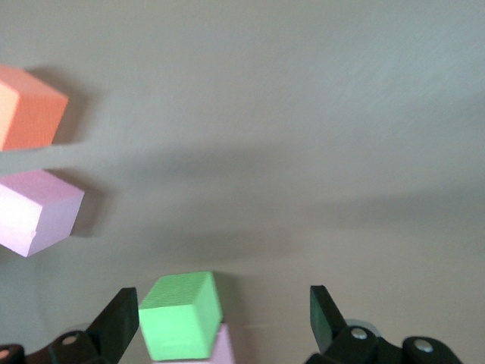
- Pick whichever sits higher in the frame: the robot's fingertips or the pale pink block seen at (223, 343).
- The robot's fingertips
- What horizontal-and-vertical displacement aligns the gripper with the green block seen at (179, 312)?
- Left 1.8 in, then down 2.5 in
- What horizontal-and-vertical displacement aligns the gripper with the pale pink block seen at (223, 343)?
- Left 0.4 in, then down 5.2 in
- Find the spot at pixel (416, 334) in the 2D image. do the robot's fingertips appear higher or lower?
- Higher
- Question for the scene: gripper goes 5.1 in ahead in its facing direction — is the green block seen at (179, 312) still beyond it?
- No
